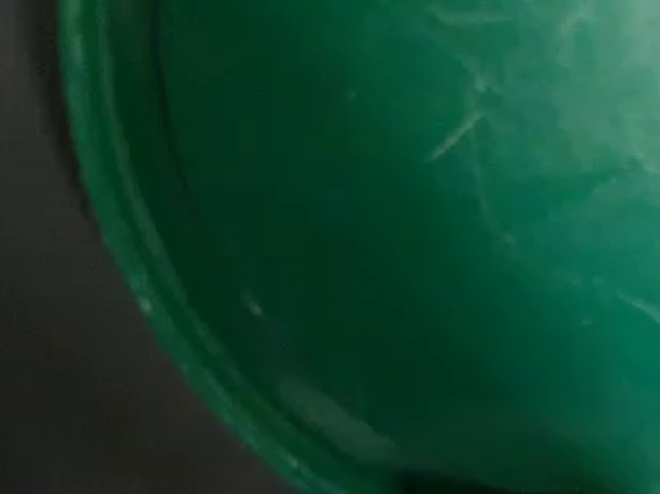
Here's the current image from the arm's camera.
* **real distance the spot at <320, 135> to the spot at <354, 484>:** 2.9 centimetres.
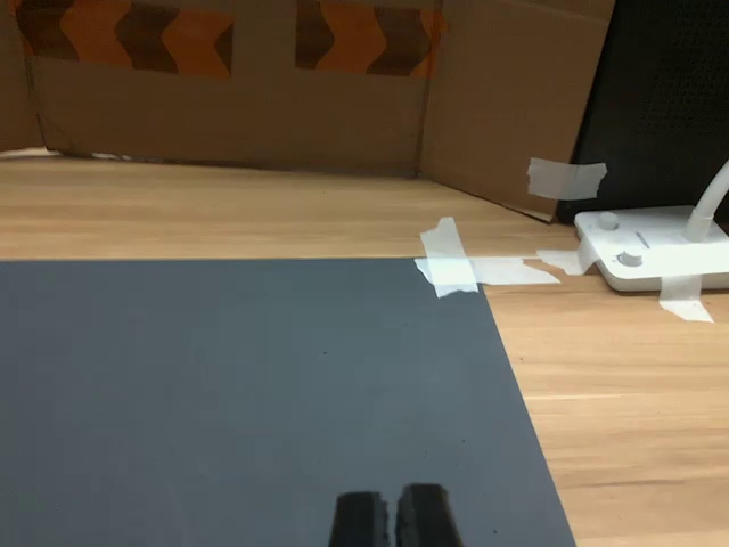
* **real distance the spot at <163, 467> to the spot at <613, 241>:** 34.7 centimetres.
